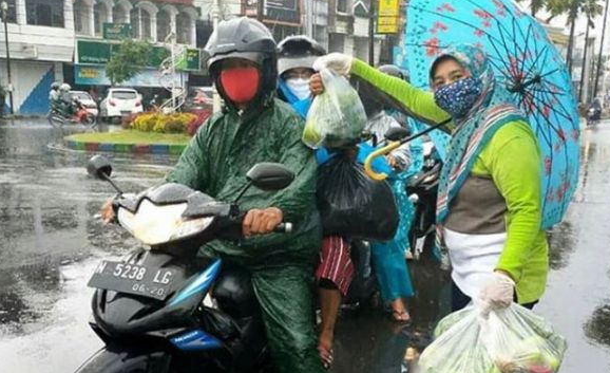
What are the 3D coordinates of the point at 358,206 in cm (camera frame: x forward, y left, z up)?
(318, -25, -10)

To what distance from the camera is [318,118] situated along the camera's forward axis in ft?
9.34

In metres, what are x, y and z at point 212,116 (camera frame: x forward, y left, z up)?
(2.87, 0.40, 0.30)

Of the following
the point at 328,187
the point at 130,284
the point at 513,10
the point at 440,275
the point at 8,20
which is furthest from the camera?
the point at 8,20

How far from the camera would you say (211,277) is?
7.63 ft

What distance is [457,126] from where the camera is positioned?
8.75ft

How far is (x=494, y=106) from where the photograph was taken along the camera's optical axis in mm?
2520

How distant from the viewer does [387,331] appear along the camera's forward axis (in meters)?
4.38

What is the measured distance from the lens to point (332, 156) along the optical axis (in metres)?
3.36

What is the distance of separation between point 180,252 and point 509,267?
113 cm

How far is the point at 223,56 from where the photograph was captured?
2.55 metres

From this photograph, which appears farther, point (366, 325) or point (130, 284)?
point (366, 325)

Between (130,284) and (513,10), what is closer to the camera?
(130,284)

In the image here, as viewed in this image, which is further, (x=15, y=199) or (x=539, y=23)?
(x=15, y=199)

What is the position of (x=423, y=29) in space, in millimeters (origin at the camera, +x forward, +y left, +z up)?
(3137, -558, 739)

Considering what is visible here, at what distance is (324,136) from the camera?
2811mm

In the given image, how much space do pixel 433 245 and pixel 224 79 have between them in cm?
410

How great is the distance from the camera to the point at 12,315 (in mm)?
4537

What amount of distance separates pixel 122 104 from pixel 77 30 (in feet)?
25.6

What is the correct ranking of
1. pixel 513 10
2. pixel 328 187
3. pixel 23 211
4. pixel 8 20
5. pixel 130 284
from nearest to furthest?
pixel 130 284 → pixel 513 10 → pixel 328 187 → pixel 23 211 → pixel 8 20

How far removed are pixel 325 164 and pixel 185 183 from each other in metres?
0.79

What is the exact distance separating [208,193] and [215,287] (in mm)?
576

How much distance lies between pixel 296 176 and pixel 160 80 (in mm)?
34167
